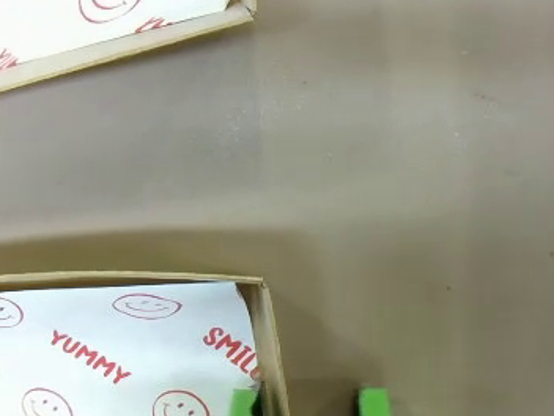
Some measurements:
What's the 3D distance the empty box at (62,286) to the point at (66,311) in centimetres? Round it.
Answer:
1cm
Let me know the depth of the point at (166,320). In centimetres, please. Round it.
Answer:
15cm
From the camera, how far is the empty box at (62,286) in centimetres? Round it.
Answer:
15cm
the camera and the point at (383,404) more than 6cm apart?
Answer:
Yes
How far off is the point at (211,342) from whoever took this picture in centimetres? Round it.
Answer:
15cm
What's the straight distance from the point at (211,342) over to the point at (345,180) in centimetres? Round it.
Answer:
6cm
Depth to the point at (269,175), please. In centimetres, please. Round it.
Answer:
14cm
distance camera the point at (66,311)
In centimetres, please. Round it.
Answer:
15cm
